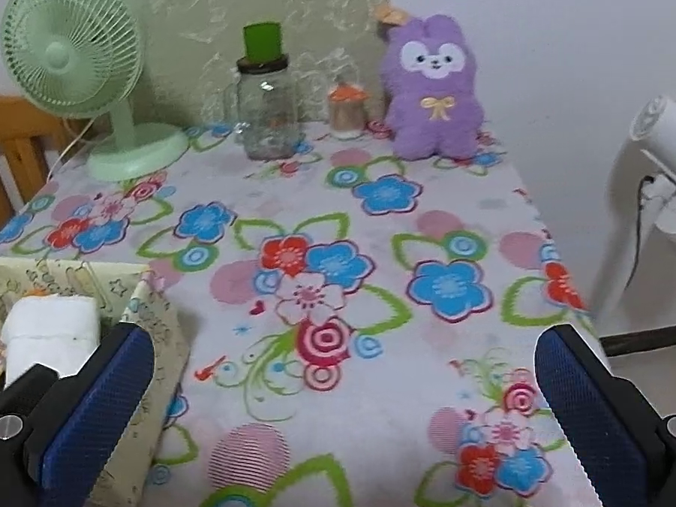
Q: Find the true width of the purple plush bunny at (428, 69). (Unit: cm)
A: 11.8 cm
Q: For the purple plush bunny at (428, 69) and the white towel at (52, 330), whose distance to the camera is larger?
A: the purple plush bunny
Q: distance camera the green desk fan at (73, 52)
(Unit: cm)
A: 47.4 cm
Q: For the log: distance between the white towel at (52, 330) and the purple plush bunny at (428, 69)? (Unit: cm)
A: 53.5 cm
